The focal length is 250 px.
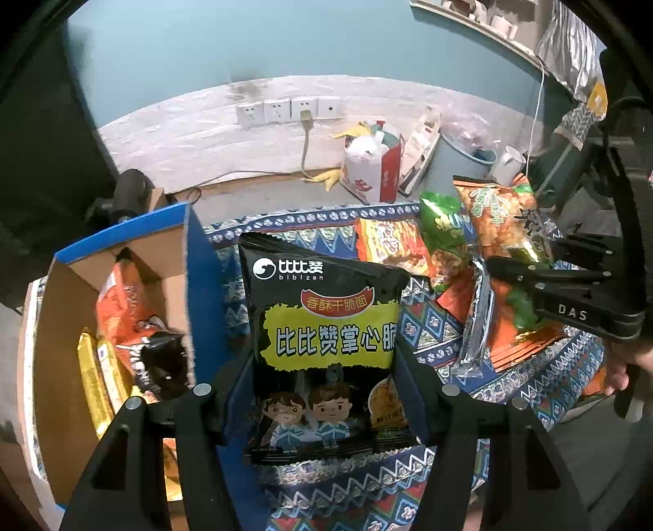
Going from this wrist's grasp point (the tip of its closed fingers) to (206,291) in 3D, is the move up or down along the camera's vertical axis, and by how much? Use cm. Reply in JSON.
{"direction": "up", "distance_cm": 2.1}

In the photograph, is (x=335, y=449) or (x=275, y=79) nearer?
(x=335, y=449)

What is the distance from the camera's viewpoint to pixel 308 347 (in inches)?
3.97

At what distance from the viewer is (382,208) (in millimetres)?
338

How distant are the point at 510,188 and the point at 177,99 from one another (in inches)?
32.67

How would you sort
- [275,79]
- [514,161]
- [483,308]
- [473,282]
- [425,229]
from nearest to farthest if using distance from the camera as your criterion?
[483,308] → [473,282] → [425,229] → [275,79] → [514,161]

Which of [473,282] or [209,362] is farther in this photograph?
[473,282]

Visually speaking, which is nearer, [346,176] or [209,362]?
[209,362]

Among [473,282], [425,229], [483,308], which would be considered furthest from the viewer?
[425,229]

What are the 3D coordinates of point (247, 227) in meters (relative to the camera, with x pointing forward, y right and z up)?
(0.308, -0.099, 0.061)

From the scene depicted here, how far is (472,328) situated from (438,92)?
845 millimetres

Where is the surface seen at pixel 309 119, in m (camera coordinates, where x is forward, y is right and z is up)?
(0.705, -0.051, 0.510)

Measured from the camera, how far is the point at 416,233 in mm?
293

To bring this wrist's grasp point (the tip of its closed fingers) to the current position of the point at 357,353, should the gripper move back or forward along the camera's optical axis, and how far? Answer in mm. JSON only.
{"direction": "back", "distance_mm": 28}

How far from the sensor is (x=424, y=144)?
29.29 inches

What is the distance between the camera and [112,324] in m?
0.17

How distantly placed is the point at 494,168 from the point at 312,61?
0.88 metres

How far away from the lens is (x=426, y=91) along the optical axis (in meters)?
0.64

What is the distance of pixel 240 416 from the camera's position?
0.08m

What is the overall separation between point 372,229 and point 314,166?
0.70m

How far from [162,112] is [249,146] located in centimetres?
33.5

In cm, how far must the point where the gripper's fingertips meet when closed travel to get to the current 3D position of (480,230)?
15.0

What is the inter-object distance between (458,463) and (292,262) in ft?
0.32

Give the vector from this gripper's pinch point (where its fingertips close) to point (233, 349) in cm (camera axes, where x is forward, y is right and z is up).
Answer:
(11.2, -9.6, -4.3)

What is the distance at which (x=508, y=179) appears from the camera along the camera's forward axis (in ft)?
2.83

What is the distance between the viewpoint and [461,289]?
0.29 meters

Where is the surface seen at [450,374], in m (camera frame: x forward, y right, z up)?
(0.254, 0.150, -0.118)
